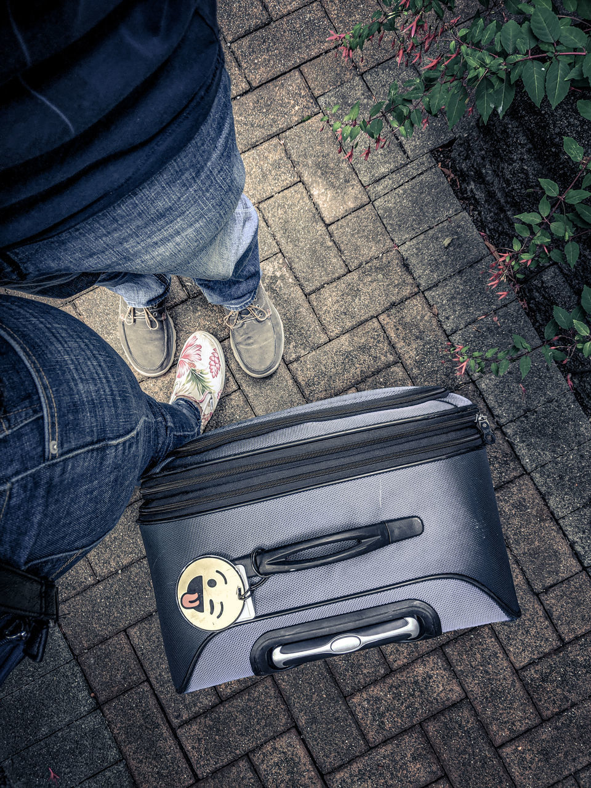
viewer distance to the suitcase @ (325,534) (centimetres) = 69.9
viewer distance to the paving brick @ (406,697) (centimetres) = 96.6
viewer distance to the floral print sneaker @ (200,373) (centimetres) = 98.0
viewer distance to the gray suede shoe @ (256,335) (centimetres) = 99.1
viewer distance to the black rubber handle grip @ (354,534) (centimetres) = 67.6
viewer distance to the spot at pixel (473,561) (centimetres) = 71.6
